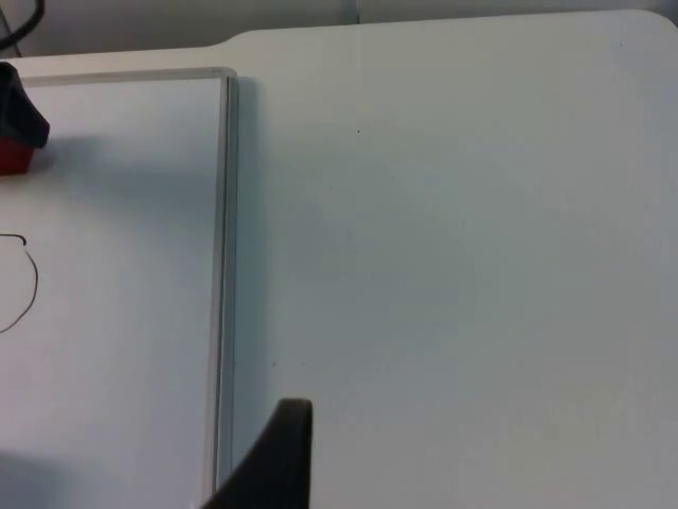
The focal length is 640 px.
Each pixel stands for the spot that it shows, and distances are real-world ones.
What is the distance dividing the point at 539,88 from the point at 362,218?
25.1 cm

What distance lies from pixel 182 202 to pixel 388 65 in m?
0.274

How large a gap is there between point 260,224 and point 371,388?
0.175 meters

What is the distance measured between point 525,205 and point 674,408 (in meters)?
0.196

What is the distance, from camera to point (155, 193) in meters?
0.544

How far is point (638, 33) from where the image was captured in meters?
0.704

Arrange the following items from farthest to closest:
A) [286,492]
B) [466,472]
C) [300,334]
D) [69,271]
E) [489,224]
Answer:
[489,224]
[69,271]
[300,334]
[466,472]
[286,492]

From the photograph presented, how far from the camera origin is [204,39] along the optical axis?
768 millimetres

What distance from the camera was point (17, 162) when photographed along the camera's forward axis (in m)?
0.554

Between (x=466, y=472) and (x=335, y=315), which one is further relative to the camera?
(x=335, y=315)

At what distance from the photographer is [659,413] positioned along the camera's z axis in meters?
0.413

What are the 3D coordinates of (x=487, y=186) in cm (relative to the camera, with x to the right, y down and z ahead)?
(12.8, -7.4, 55.1)

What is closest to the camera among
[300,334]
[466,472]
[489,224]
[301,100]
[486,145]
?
[466,472]

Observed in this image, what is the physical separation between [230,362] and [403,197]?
20.6cm

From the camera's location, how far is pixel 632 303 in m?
0.469

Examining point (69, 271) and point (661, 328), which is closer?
point (661, 328)

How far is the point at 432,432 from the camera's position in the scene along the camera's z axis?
406 millimetres

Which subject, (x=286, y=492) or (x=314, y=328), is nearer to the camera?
(x=286, y=492)

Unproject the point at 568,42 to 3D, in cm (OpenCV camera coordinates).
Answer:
(24.5, -24.5, 69.3)

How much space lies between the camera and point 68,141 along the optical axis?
0.588 meters

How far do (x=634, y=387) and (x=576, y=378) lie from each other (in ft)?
0.118

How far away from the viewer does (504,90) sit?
2.100 feet

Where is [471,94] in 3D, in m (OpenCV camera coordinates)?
(0.131, -0.175, 0.636)
